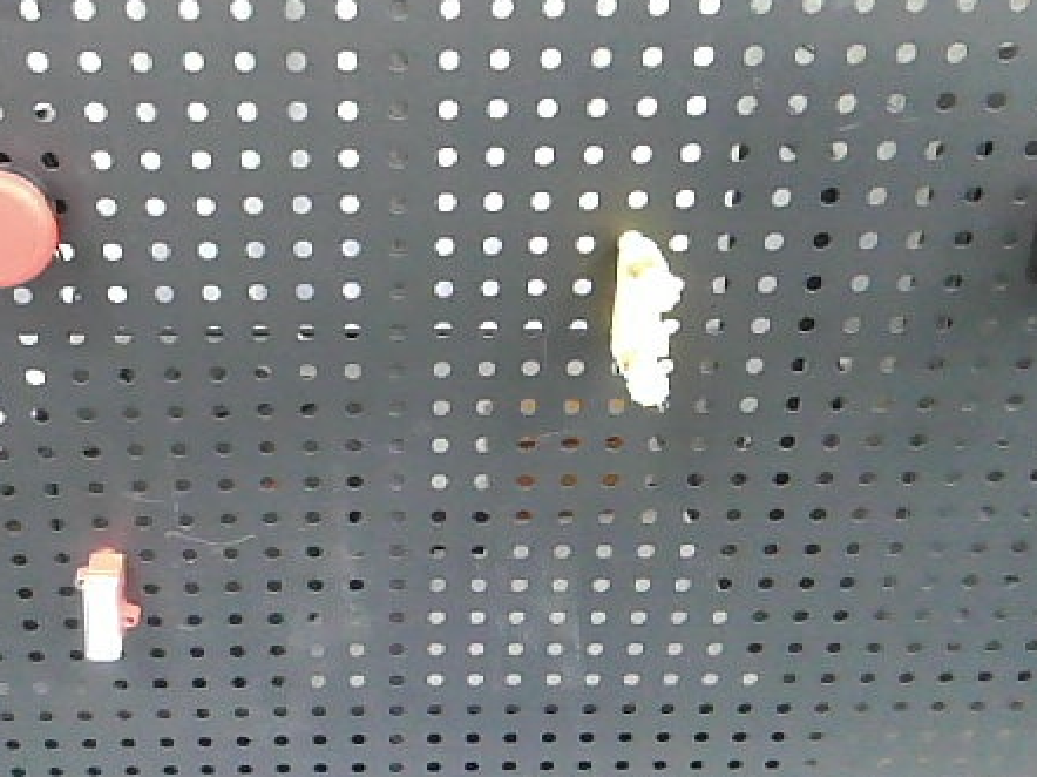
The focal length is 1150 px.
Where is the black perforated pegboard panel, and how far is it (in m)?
(348, 111), 0.365 m
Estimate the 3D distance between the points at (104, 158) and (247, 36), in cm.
6.1
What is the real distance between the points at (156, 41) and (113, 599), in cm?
20.5
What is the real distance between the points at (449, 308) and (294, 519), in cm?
10.3
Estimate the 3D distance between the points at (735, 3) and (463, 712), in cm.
29.5
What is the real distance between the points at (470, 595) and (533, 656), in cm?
4.0
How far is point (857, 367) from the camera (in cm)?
41.2
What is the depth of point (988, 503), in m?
0.435
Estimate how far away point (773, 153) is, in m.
0.376
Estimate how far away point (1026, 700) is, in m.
0.477
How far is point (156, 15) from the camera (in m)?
0.349
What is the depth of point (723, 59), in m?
0.362
